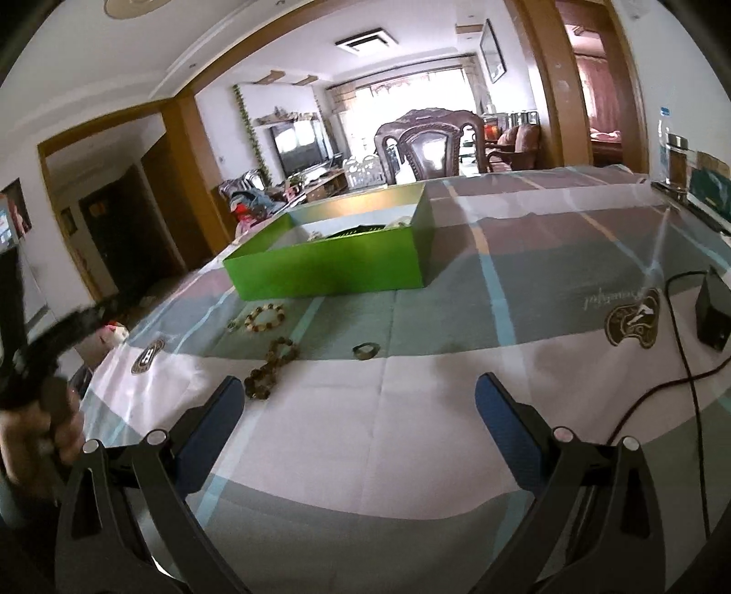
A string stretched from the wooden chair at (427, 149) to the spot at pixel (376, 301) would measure 35.8 in.
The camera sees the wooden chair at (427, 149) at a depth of 38.1 in.
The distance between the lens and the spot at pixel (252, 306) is 15.1 in.
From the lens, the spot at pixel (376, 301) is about 12.2 in away.
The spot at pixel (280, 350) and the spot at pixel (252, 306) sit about 5.2 in from each other.
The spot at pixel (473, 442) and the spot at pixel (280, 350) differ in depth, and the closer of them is the spot at pixel (473, 442).
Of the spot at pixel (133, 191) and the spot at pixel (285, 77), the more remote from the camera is the spot at pixel (285, 77).
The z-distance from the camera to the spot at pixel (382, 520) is 4.8 in.
